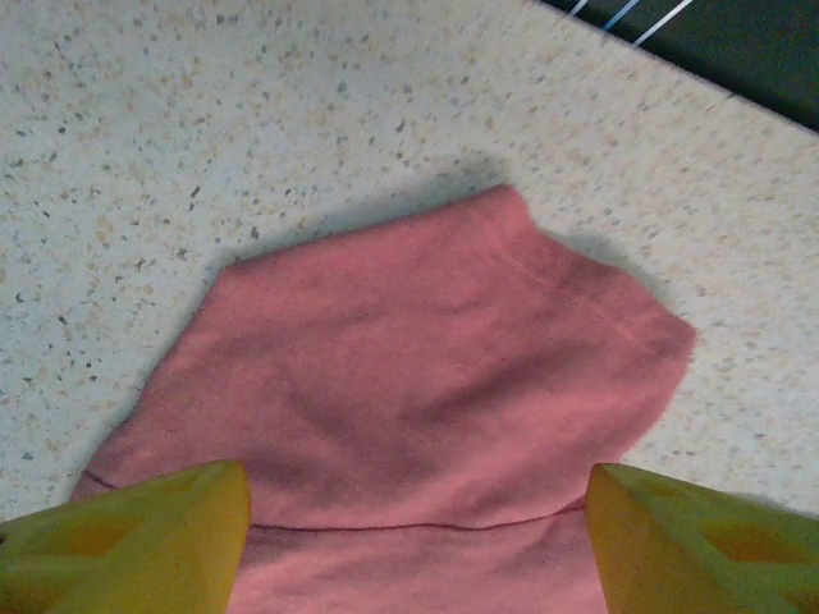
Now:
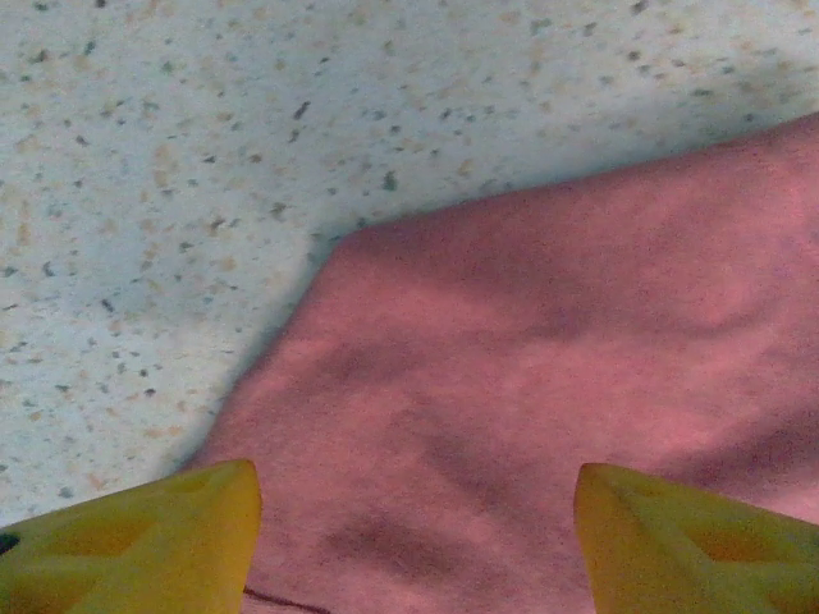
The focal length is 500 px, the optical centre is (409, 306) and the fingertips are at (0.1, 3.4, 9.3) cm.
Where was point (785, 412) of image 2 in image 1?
[509, 359]
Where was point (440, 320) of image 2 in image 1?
[291, 316]
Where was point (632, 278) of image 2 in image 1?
[406, 282]
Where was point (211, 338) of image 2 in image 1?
[138, 338]
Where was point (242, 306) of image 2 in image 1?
[159, 315]
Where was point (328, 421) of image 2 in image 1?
[220, 386]
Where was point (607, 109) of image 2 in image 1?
[387, 185]
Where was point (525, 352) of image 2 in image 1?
[346, 332]
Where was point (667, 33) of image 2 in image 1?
[418, 143]
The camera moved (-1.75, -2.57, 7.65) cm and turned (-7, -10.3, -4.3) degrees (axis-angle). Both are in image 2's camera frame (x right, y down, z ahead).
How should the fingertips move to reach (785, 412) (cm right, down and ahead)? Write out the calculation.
Same point in image 1: (509, 359)
Lens distortion: small
With the camera's turn undone = (509, 359) rotated by (7, 10.3, 4.3) degrees = (604, 310)
Disparity in x = 604 − 785 = -181 px
Pixels from centre = 604 − 409 = 195 px
Depth = (focal length × move right − pixels from centre × move ahead) ÷ disparity = (500 × (-1.75) − 195 × 7.65) ÷ (-181) = (-875 − 1491.75) ÷ (-181) = -2366.75 ÷ (-181) = 13.1 cm
Right of the camera = (x − centre x) × depth ÷ focal length = (785 − 409) × 13.1 ÷ 500 = 9.9 cm
Down from the camera = (y − centre y) × depth ÷ focal length = (412 − 306) × 13.1 ÷ 500 = 2.8 cm
From the fingertips = (right, down, depth) − fingertips = (9.9, 2.8, 13.1) − (0.1, 3.4, 9.3) = (9.8, -0.6, 3.8) cm
Between the fingers? no
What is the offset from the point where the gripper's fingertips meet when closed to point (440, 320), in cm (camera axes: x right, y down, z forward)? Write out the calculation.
Same point in image 1: (291, 316)
Lens distortion: small
With the camera's turn undone = (291, 316) rotated by (7, 10.3, 4.3) degrees = (384, 250)
Disparity in y = 250 − 320 = -70 px
Pixels from centre = 250 − 306 = -56 px
Depth = (focal length × move down − pixels from centre × move ahead) ÷ disparity = (500 × (-2.57) − (-56) × 7.65) ÷ (-70) = (-1285 − (-428.4)) ÷ (-70) = -856.6 ÷ (-70) = 12.2 cm
Right of the camera = (x − centre x) × depth ÷ focal length = (440 − 409) × 12.2 ÷ 500 = 0.8 cm
Down from the camera = (y − centre y) × depth ÷ focal length = (320 − 306) × 12.2 ÷ 500 = 0.3 cm
From the fingertips = (right, down, depth) − fingertips = (0.8, 0.3, 12.2) − (0.1, 3.4, 9.3) = (0.7, -3.1, 2.9) cm
Between the fingers? no
